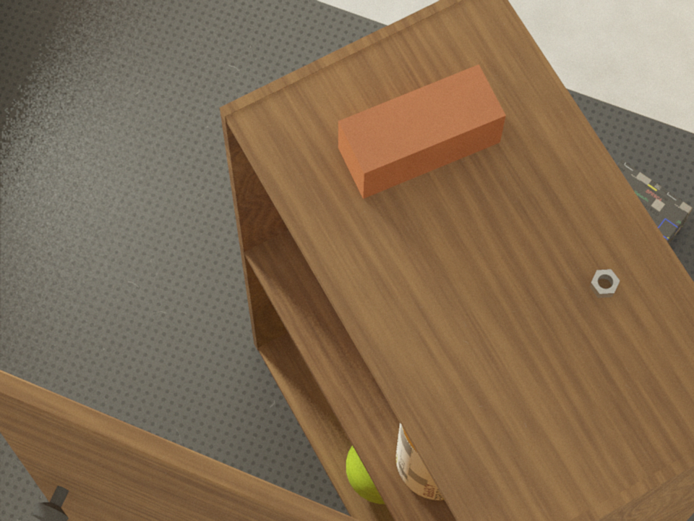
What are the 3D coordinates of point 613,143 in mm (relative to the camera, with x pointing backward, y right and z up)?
(-1729, 265, 116)

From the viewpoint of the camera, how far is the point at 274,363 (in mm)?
1639

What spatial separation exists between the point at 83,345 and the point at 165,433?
0.118m

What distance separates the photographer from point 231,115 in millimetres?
1167

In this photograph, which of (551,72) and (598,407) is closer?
(598,407)

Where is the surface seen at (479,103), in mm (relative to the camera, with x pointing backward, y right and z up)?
(-1125, 86, 102)

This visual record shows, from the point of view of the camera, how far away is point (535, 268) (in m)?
1.130

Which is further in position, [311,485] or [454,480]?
[311,485]

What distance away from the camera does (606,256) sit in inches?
44.60

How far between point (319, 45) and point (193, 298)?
29.8 centimetres

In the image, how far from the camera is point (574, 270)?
112.9cm

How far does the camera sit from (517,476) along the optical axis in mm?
1081

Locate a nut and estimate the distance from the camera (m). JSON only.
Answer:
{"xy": [607, 276], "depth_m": 1.123}

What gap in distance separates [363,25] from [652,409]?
775 mm

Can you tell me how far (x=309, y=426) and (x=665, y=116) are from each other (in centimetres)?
106.5

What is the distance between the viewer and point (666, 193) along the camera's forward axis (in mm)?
1669

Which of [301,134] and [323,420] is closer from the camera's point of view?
[301,134]

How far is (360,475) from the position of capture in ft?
5.077
